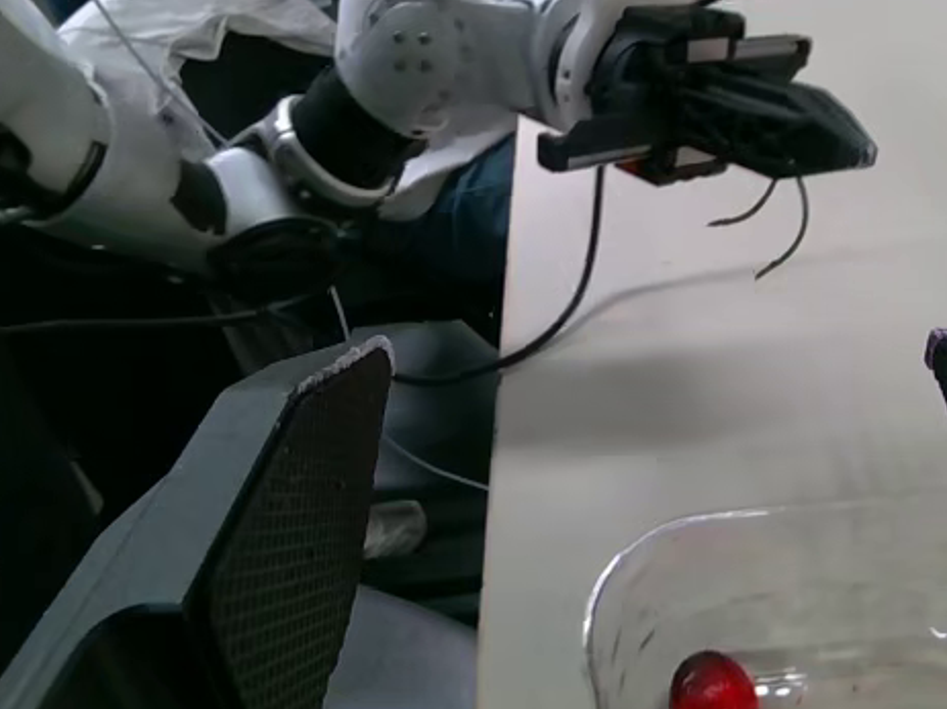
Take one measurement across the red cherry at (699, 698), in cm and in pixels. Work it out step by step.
Actual size ≈ 3.1 cm
Edges: (669, 698), (757, 698)
Apparent size = 757 - 669 = 88 px
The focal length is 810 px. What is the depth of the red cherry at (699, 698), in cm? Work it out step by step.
Distance = focal length * actual size / apparent size = 810 * 3.1 / 88 = 28.5 cm
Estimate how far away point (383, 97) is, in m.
0.37
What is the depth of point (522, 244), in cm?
53.8
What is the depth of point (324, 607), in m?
0.07
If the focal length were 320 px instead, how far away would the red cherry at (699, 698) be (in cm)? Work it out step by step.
Distance = focal length * actual size / apparent size = 320 * 3.1 / 88 = 11.3 cm
